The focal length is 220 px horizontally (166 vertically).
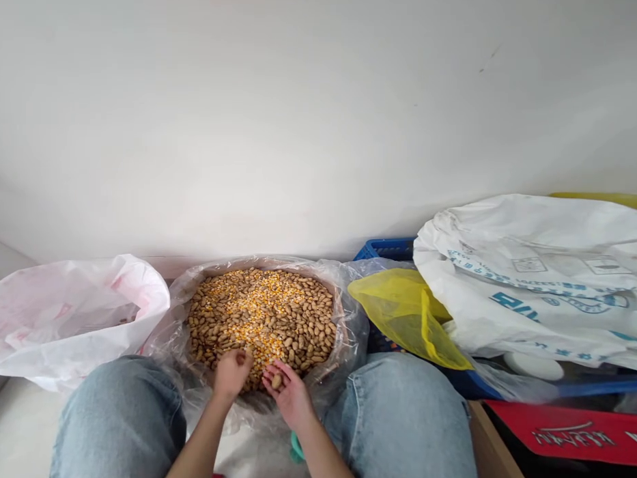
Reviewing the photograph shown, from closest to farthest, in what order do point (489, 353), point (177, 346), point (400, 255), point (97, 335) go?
point (97, 335), point (177, 346), point (489, 353), point (400, 255)

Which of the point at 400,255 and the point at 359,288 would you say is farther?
the point at 400,255

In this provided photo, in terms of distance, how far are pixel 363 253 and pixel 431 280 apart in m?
0.226

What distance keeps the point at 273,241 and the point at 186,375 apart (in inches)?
19.95

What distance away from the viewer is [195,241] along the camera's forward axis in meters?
0.603

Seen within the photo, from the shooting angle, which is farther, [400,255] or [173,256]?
[400,255]

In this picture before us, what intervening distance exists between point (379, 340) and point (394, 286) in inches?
11.32

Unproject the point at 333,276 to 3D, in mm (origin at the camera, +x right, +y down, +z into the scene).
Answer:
(35, 138, 652)

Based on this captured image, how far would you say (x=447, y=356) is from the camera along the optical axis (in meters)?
0.469

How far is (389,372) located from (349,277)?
0.952 ft

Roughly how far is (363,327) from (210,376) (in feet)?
1.314

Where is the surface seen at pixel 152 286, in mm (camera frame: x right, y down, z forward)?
(-434, 172, 475)

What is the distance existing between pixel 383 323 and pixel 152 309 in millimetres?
535

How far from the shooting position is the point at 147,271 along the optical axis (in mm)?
477

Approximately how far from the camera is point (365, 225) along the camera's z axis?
730mm

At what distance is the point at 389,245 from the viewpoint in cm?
77.0

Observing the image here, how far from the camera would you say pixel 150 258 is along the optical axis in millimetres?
612

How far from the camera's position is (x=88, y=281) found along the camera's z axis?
436mm

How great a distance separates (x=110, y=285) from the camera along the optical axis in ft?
1.652

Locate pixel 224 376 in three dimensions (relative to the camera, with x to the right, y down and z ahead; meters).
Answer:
(-0.172, 0.343, 0.373)

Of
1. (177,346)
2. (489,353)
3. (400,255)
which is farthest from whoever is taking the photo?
(400,255)

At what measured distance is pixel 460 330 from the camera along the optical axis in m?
0.513
